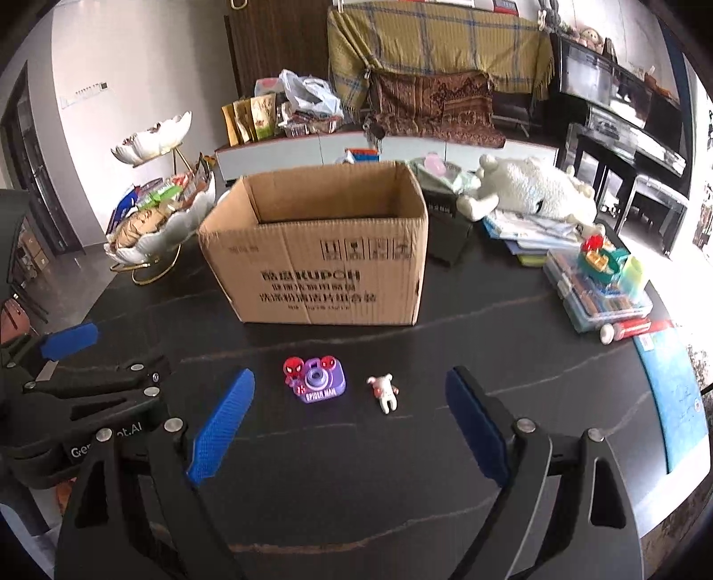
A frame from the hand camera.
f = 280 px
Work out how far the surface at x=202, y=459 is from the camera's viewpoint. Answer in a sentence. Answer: I'd estimate 65 millimeters.
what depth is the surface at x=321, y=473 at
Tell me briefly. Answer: Estimated at 217 millimeters.
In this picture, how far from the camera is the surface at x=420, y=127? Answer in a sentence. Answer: The depth is 1199 millimeters.
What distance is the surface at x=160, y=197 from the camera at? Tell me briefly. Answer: Somewhere near 412 millimeters.
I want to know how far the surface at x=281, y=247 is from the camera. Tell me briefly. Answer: 254 millimeters, roughly.
